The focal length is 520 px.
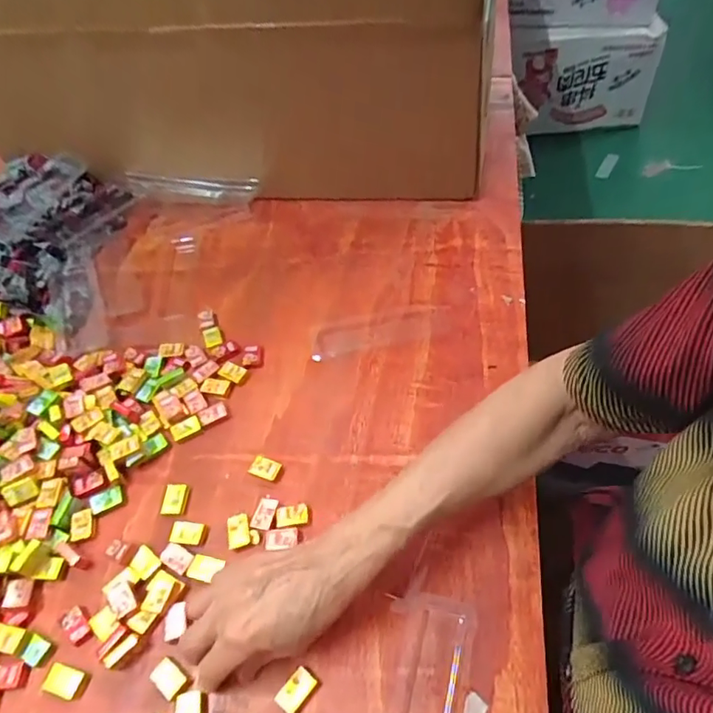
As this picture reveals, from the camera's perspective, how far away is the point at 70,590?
1.388ft

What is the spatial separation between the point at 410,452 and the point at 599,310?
2.604 ft

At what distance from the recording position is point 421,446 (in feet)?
1.504

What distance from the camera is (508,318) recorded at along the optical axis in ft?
1.740

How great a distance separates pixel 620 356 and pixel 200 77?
0.495 metres

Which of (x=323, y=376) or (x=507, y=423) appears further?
(x=323, y=376)

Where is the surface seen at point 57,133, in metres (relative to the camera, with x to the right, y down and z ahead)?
(-0.334, -0.248, 0.655)

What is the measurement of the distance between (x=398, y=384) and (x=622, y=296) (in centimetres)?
75.8

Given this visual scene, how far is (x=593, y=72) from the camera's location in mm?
1815

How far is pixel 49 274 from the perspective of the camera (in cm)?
63.3

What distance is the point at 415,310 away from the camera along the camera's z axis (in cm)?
55.0

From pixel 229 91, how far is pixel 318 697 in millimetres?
566

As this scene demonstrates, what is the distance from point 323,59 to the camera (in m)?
0.530

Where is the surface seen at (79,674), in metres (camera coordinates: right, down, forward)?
(-0.197, 0.230, 0.379)

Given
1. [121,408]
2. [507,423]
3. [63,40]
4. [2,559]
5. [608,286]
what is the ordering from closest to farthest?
[507,423], [2,559], [121,408], [63,40], [608,286]

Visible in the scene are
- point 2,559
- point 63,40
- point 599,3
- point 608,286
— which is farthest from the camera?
point 599,3

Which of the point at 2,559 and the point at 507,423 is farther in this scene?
the point at 2,559

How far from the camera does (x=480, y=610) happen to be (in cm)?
36.3

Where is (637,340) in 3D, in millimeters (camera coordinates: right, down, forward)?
(162, -8, 288)

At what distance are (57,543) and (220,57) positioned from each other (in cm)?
46.4

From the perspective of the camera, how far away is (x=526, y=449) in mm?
349

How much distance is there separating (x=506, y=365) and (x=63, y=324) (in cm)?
46.2

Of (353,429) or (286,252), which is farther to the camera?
(286,252)
